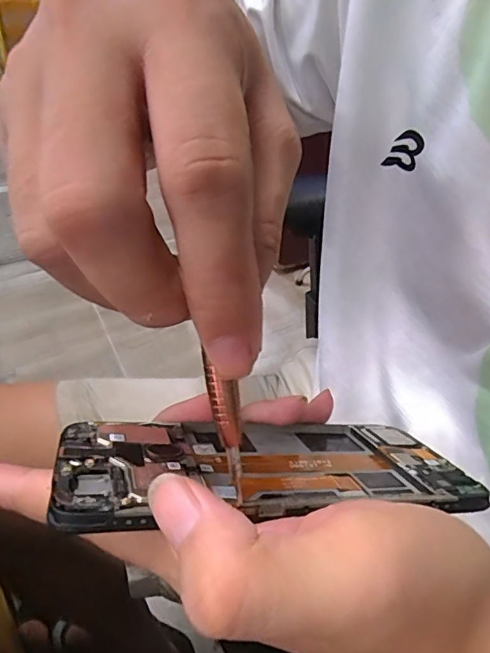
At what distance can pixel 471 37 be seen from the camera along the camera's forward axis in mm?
220

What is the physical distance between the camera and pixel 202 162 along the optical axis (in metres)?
0.110

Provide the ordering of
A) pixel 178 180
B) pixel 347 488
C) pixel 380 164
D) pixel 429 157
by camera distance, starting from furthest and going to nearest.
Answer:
pixel 380 164
pixel 429 157
pixel 347 488
pixel 178 180

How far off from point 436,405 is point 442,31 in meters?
0.189

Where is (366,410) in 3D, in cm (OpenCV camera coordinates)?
(7.6, 5.3, 30.7)

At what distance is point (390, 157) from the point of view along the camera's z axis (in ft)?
0.909

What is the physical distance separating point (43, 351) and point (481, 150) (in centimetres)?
117.0

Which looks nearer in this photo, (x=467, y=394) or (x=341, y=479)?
(x=341, y=479)

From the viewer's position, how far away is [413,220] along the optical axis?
262 millimetres

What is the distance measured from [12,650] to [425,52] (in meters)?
0.840

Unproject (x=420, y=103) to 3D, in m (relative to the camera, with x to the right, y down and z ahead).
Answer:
(0.087, -0.110, 0.248)

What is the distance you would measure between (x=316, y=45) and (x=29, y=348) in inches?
43.97

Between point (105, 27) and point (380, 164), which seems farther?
point (380, 164)

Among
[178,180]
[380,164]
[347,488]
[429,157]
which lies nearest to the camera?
[178,180]

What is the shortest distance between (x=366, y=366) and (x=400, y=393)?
0.027 m

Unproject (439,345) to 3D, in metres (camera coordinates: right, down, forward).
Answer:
(0.108, 0.011, 0.275)

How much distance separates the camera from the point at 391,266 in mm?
284

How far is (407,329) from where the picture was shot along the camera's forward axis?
0.939 feet

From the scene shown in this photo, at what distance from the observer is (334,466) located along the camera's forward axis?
0.195 metres

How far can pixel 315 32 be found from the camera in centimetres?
29.5

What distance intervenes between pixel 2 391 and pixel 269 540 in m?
0.421

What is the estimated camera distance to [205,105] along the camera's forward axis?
0.114 m
